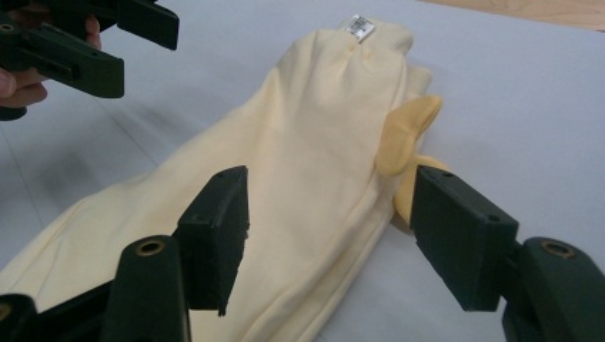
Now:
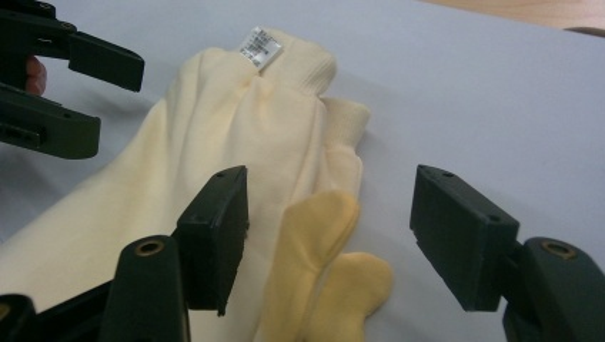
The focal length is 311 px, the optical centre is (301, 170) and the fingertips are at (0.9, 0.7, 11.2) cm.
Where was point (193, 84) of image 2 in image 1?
[308, 53]
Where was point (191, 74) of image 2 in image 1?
[307, 46]
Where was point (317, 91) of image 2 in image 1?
[402, 52]
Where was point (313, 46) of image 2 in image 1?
[397, 26]
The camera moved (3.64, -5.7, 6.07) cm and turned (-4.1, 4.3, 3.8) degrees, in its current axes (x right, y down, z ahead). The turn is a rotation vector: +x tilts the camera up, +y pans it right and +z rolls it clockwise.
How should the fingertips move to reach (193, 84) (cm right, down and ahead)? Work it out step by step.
Same point in image 1: (308, 53)
Lens distortion: small
Without the rotation = (308, 53) rotated by (4.1, -4.3, -3.8) degrees = (276, 27)
Shift in x = 276 - 193 = 83 px
Pixels from centre = 276 - 301 = -25 px
Depth = (focal length × move right - pixels from centre × move ahead) / shift = (311 × 3.64 - (-25) × 6.07) / 83 = (1132.04 - (-151.75)) / 83 = 1283.79 / 83 = 15.5 cm
Right of the camera = (x - centre x) × depth / focal length = (193 - 301) × 15.5 / 311 = -5.4 cm
Down from the camera = (y - centre y) × depth / focal length = (84 - 170) × 15.5 / 311 = -4.3 cm
Offset = (right, down, depth) - fingertips = (-5.4, -4.3, 15.5) - (0.9, 0.7, 11.2) = (-6.3, -5.0, 4.3) cm
Between the fingers? no
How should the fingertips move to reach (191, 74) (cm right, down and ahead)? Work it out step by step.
Same point in image 1: (307, 46)
Lens distortion: small
Without the rotation = (307, 46) rotated by (4.1, -4.3, -3.8) degrees = (274, 20)
Shift in x = 274 - 191 = 83 px
Pixels from centre = 274 - 301 = -27 px
Depth = (focal length × move right - pixels from centre × move ahead) / shift = (311 × 3.64 - (-27) × 6.07) / 83 = (1132.04 - (-163.89)) / 83 = 1295.93 / 83 = 15.6 cm
Right of the camera = (x - centre x) × depth / focal length = (191 - 301) × 15.6 / 311 = -5.5 cm
Down from the camera = (y - centre y) × depth / focal length = (74 - 170) × 15.6 / 311 = -4.8 cm
Offset = (right, down, depth) - fingertips = (-5.5, -4.8, 15.6) - (0.9, 0.7, 11.2) = (-6.4, -5.5, 4.4) cm
Between the fingers? no
